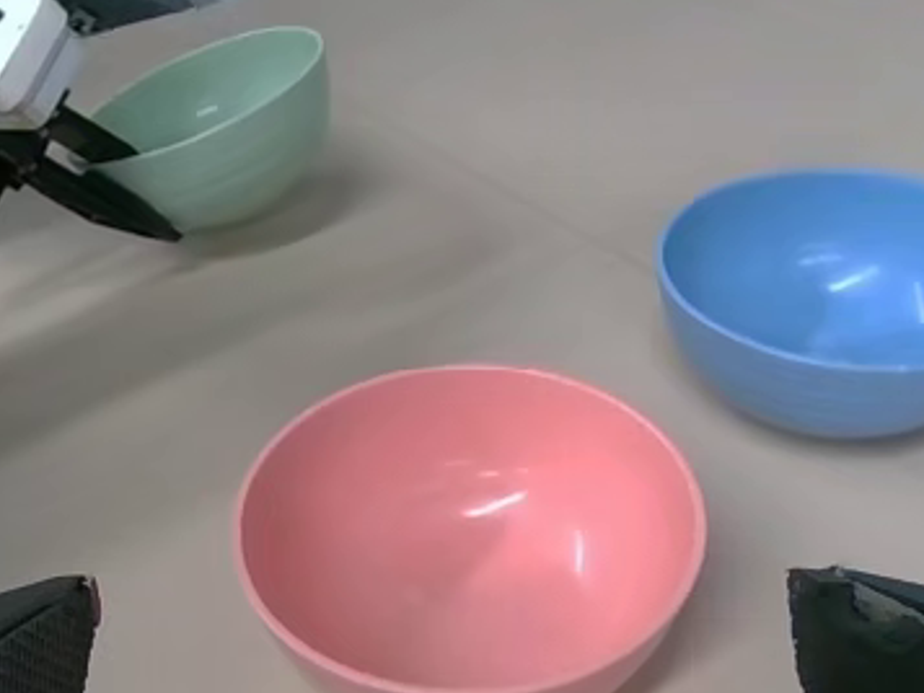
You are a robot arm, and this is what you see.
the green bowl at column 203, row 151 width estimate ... 4.4 inches
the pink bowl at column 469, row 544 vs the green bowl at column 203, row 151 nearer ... the pink bowl
